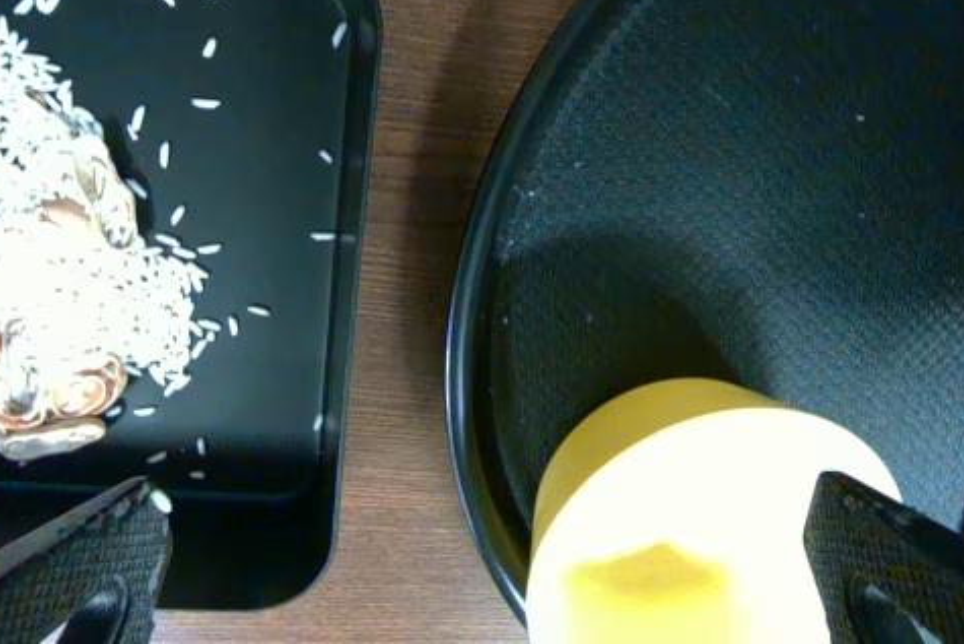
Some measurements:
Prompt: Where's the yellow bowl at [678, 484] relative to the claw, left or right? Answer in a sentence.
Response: The lateral correction needed for the yellow bowl is to the right.

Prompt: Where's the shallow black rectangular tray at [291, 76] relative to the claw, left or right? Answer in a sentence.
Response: The lateral correction needed for the shallow black rectangular tray is to the left.

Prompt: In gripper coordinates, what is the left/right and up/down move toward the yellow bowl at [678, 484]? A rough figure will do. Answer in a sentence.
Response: To line the gripper up with the yellow bowl at [678, 484] in its own frame, it should move 5 cm to the right and 6 cm down.

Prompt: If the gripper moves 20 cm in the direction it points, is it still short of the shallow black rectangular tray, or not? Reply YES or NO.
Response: NO

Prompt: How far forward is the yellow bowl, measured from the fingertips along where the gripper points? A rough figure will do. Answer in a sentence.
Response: Counting only the direction the gripper points, the yellow bowl is ahead of the jaw tips by 7 cm.

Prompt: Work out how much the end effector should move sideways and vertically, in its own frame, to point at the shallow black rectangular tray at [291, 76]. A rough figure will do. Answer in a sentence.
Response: To center the shallow black rectangular tray at [291, 76] on the tool axis, the gripper moves 6 cm to the left and 4 cm up.

